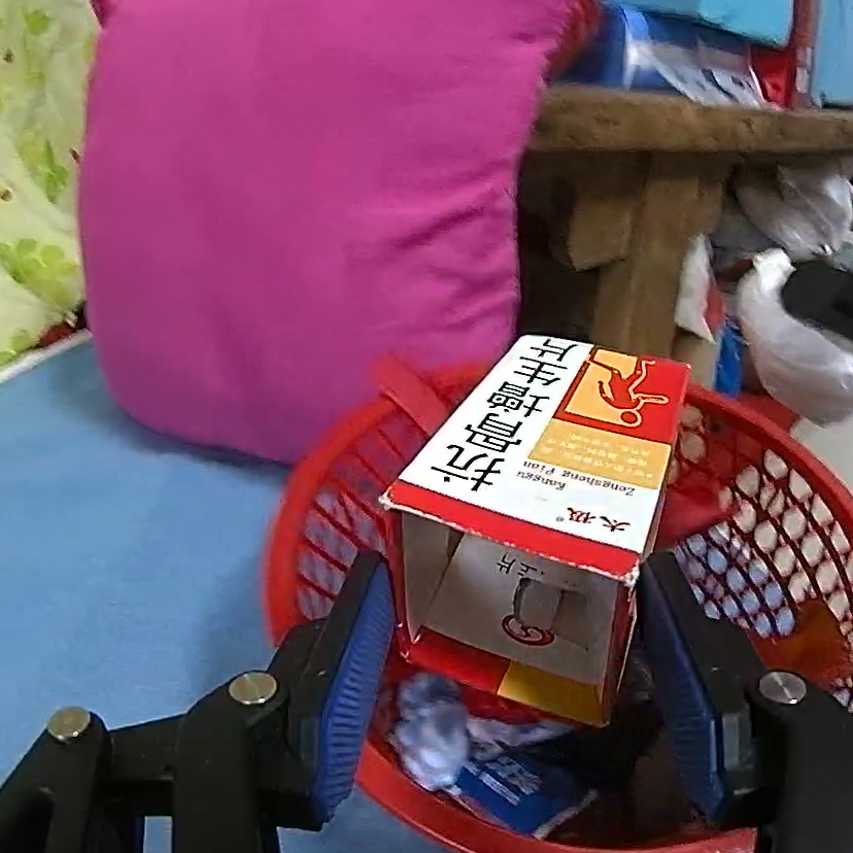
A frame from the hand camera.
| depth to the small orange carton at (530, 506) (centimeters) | 11 |
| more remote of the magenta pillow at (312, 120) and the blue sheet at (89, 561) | blue sheet |
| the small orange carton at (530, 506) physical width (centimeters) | 5 |
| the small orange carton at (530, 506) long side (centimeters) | 9 |
